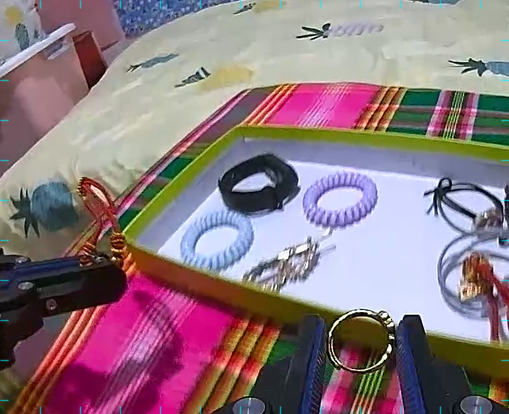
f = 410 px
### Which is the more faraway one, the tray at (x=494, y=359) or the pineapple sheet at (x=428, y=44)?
the pineapple sheet

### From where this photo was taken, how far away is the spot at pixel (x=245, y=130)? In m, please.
0.359 m

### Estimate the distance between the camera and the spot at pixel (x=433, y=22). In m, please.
0.828 m

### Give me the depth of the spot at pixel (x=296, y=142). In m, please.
0.335 m

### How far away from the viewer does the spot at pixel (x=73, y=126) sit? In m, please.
0.824 m

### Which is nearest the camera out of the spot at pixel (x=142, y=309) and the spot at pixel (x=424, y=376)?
the spot at pixel (x=424, y=376)

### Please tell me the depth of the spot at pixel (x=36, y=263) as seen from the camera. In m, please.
0.174 m

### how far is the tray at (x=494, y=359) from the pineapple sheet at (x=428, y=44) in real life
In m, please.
0.727 m

